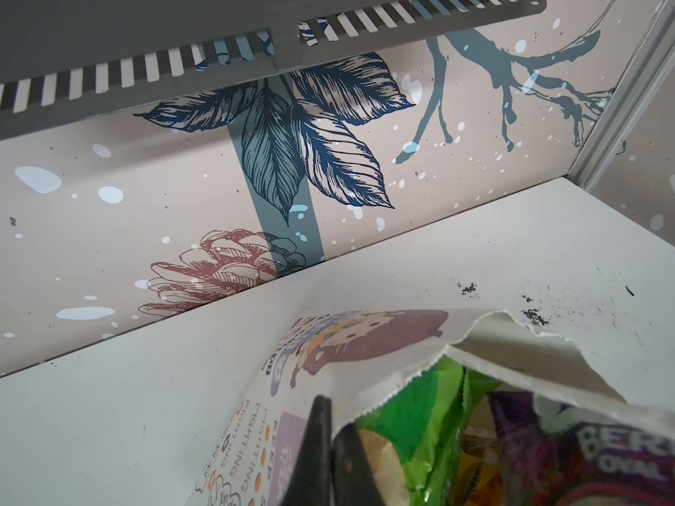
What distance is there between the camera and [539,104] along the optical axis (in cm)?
47.3

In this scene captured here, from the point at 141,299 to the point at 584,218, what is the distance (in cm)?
75.5

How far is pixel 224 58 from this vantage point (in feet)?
0.533

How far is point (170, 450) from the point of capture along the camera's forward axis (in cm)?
33.4

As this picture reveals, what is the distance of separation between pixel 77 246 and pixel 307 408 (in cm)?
40.1

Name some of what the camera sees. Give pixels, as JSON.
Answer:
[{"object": "paper bag", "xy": [245, 437]}, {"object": "purple packet", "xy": [635, 464]}]

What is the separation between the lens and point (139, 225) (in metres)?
0.359

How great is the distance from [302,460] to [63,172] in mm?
383

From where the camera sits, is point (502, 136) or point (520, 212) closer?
point (502, 136)

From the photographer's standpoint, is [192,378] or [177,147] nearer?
[177,147]

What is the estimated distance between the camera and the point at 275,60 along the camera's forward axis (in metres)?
0.159

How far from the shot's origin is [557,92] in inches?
18.50

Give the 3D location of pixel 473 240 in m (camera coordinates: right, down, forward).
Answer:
(0.237, -0.021, 0.505)

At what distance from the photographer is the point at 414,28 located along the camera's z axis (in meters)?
0.185

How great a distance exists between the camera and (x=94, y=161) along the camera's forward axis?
0.296 metres

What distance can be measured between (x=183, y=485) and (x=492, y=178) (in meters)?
0.641

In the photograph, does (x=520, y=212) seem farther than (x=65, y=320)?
Yes

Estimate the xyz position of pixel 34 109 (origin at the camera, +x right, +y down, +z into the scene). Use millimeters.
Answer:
(-160, -71, 143)
